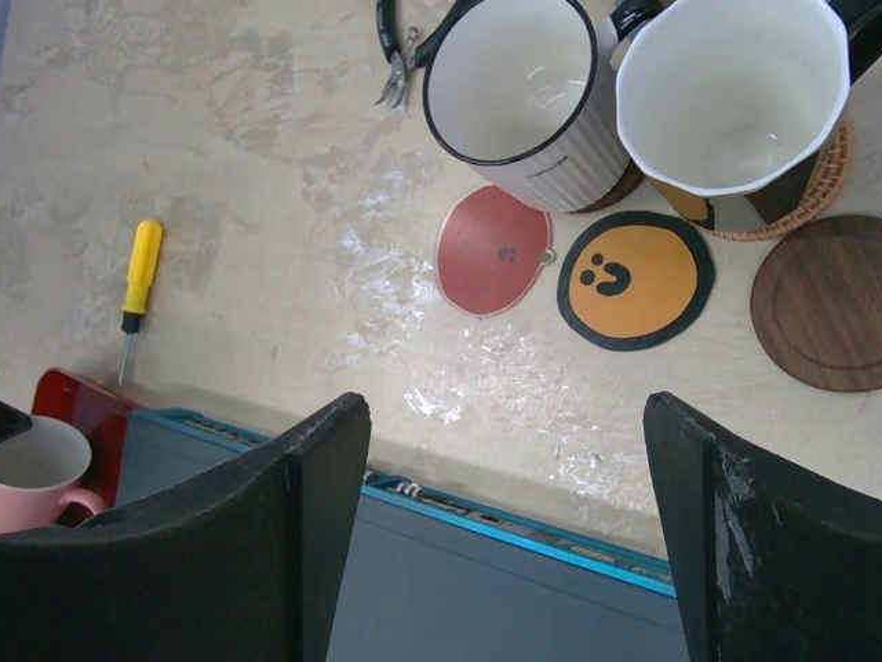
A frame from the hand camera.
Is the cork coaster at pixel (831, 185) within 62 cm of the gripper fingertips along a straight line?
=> yes
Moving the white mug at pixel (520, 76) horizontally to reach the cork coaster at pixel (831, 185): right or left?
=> right
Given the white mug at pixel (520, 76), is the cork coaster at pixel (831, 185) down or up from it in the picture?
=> down
